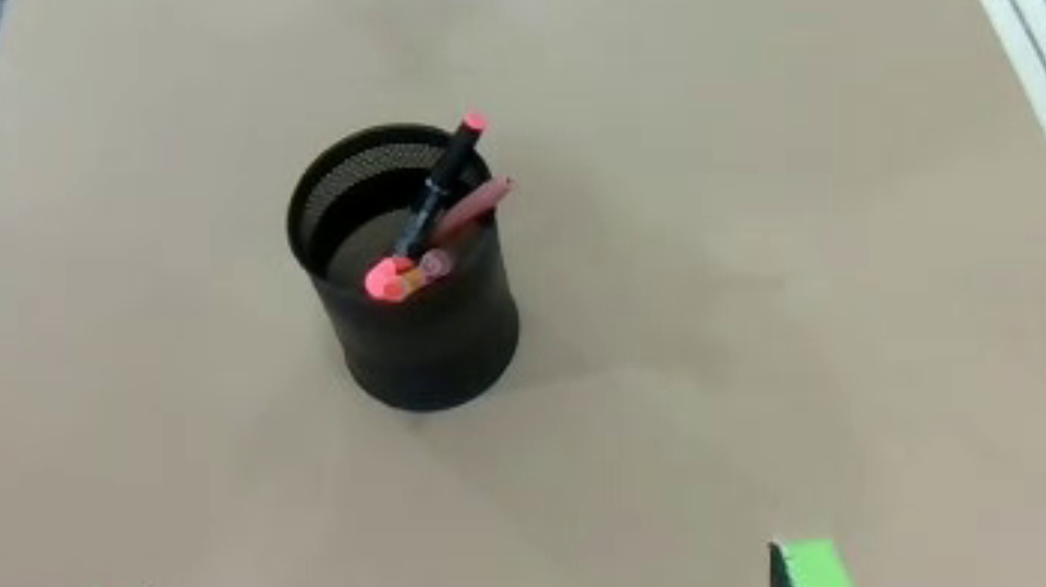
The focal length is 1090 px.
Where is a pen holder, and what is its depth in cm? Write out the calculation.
Position in the image: (427, 351)
Edge pixels: (346, 138), (470, 398)
Apparent span = √((470 − 346)² + (398 − 138)²) = 288 px
True span ≈ 12.5 cm
Depth = focal length × true span ÷ apparent span = 1090 × 12.5 ÷ 288 = 47.3 cm
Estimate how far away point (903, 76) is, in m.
0.542
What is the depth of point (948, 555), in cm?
41.3
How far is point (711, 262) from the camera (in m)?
0.501
